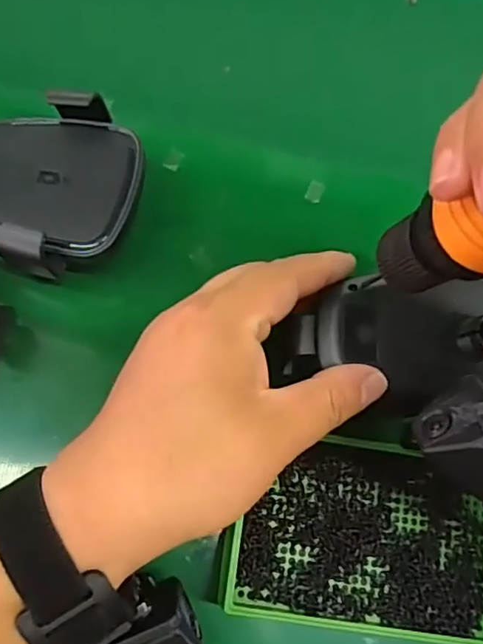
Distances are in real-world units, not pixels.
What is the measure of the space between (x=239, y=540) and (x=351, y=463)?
0.070m

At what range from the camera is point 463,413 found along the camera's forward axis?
0.645 ft

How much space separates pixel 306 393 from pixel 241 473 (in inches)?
1.62

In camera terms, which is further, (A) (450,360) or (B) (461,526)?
(B) (461,526)

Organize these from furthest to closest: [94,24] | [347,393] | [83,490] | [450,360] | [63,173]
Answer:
[94,24], [63,173], [450,360], [347,393], [83,490]

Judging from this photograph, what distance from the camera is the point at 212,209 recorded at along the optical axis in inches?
12.84

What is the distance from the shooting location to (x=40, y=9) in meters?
0.438

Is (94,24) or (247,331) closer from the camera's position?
(247,331)

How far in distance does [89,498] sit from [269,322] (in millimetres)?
96

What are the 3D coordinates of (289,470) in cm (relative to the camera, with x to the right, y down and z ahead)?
(2.4, 7.5, 28.1)

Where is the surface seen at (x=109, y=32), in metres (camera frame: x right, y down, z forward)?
(-0.103, -0.221, 0.466)

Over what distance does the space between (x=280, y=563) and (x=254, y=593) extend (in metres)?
0.019

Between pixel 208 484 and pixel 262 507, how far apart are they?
0.271ft

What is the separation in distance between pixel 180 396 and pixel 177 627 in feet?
0.333

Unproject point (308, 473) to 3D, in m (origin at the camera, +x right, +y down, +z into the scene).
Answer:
(0.034, 0.077, 0.282)

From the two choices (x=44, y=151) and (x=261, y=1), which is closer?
(x=44, y=151)

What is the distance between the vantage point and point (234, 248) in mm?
331

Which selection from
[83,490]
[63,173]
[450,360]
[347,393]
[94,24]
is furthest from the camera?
[94,24]

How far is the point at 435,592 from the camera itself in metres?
0.270

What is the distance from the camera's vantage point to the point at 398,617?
0.265 meters

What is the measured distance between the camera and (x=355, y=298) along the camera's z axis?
0.256 metres

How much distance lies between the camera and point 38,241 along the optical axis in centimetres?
26.1

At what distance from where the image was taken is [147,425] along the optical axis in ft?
0.653
